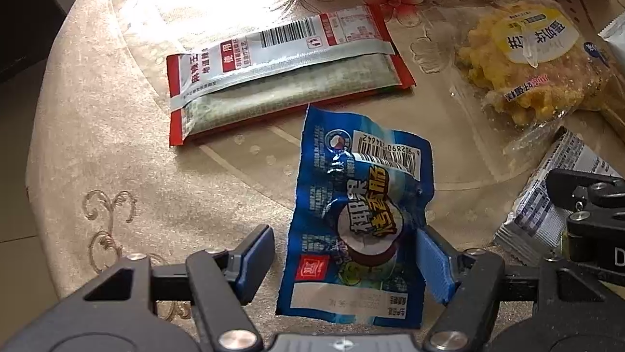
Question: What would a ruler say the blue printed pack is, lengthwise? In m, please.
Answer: 0.081 m

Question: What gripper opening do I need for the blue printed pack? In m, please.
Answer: 0.049 m

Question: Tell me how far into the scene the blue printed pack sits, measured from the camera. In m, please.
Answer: 0.138 m

